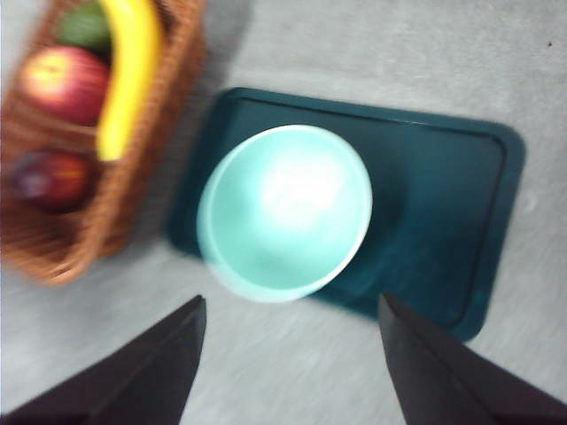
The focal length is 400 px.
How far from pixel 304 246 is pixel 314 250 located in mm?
12

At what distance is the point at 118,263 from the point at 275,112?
20.2cm

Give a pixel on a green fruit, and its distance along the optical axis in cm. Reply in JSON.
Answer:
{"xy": [85, 27], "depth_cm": 38.1}

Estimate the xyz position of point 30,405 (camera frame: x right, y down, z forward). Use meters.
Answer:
(-0.045, 0.034, 0.069)

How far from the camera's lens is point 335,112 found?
1.116ft

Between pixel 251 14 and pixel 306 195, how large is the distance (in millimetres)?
208

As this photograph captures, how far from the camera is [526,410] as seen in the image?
66mm

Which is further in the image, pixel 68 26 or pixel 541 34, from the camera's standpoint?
pixel 68 26

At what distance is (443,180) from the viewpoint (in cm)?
29.9

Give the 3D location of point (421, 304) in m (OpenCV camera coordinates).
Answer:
(0.092, 0.065, 0.281)

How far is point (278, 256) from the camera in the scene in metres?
0.311

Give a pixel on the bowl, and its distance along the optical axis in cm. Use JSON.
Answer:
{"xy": [283, 212], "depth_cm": 33.2}

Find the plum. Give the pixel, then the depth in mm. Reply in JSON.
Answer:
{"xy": [49, 176], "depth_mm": 347}

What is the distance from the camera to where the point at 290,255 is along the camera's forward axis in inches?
12.22

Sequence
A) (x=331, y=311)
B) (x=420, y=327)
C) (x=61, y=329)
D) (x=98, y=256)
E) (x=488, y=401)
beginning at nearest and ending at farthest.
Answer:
(x=488, y=401) < (x=420, y=327) < (x=331, y=311) < (x=98, y=256) < (x=61, y=329)

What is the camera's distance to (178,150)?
0.389 metres

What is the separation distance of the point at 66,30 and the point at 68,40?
0.041 feet

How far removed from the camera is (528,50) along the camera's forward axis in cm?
30.9

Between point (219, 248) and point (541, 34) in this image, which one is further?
point (541, 34)

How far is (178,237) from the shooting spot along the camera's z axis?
35.8 cm
